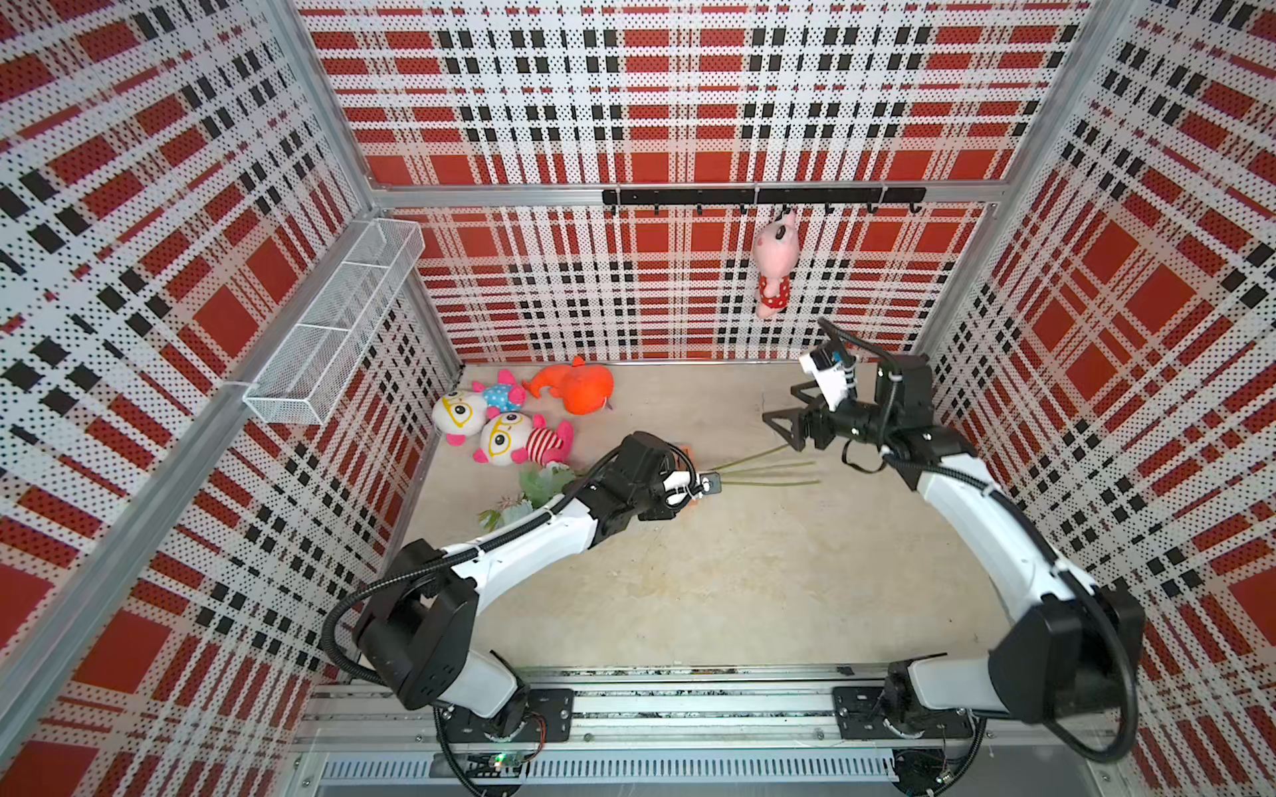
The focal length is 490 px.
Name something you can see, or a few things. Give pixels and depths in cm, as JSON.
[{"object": "white fish plush blue fins", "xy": [457, 412], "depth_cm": 104.6}, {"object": "red whale plush toy", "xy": [583, 387], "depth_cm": 109.8}]
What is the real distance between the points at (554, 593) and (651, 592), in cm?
17.5
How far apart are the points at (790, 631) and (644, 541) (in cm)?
30.2
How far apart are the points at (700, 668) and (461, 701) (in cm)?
40.4
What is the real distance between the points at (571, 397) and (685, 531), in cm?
40.4
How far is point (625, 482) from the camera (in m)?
0.656
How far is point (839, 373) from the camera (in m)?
0.680
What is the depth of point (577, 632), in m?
0.835
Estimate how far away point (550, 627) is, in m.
0.851
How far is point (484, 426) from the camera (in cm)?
104.8
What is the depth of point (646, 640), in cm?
82.5
